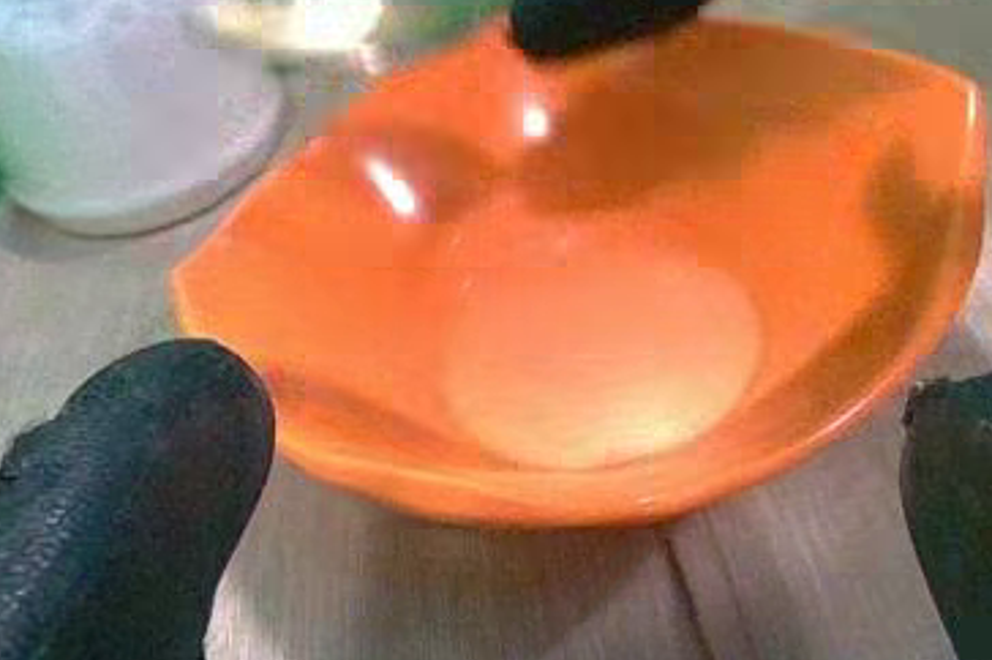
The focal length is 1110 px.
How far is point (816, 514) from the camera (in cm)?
24.9
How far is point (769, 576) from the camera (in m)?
0.240
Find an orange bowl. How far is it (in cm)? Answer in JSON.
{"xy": [592, 290], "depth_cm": 30.5}
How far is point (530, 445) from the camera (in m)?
0.272
